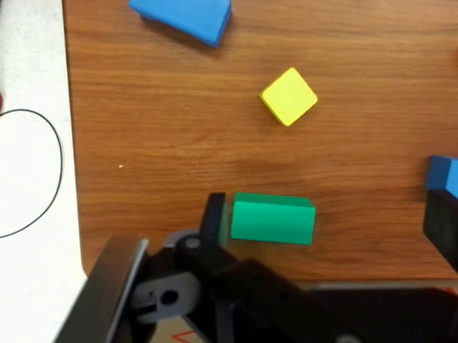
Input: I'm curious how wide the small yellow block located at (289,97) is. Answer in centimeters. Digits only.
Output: 3.1
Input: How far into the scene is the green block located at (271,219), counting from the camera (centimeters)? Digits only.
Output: 25.0
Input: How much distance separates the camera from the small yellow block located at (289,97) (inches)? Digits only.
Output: 9.7
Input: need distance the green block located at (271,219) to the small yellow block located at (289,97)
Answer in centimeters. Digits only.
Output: 8.4
